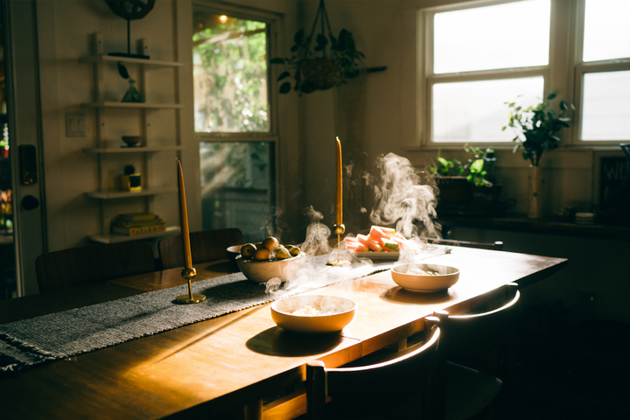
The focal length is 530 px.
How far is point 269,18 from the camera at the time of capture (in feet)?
14.0

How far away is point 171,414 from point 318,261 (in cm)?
133

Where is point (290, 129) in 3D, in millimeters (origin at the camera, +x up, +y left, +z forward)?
(674, 203, 4434)

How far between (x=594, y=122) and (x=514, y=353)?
2126 mm

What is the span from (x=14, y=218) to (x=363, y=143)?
2.46 m

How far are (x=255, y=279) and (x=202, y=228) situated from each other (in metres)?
2.18

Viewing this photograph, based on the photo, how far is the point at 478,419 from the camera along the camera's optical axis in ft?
7.11

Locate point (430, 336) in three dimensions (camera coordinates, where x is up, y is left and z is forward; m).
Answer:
(-0.31, -0.28, 1.27)

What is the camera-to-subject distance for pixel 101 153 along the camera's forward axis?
3.22 m

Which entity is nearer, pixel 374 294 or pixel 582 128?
pixel 374 294

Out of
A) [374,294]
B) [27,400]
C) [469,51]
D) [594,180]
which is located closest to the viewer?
[27,400]

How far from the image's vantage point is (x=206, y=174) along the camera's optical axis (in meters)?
3.92

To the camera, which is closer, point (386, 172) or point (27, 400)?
point (27, 400)

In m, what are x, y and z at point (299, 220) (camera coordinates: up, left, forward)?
(-0.09, 0.13, 4.57)

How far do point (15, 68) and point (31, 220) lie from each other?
2.76 ft

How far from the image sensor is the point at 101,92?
10.4ft

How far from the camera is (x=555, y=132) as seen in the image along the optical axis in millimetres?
3139

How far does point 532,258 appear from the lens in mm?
2229

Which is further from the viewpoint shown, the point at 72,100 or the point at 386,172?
the point at 386,172

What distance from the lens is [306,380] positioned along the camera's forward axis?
1.04 metres

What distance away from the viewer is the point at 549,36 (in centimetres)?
327

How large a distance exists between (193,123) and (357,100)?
1264mm

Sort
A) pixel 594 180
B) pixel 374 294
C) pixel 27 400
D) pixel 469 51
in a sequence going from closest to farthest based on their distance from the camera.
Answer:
pixel 27 400 → pixel 374 294 → pixel 594 180 → pixel 469 51
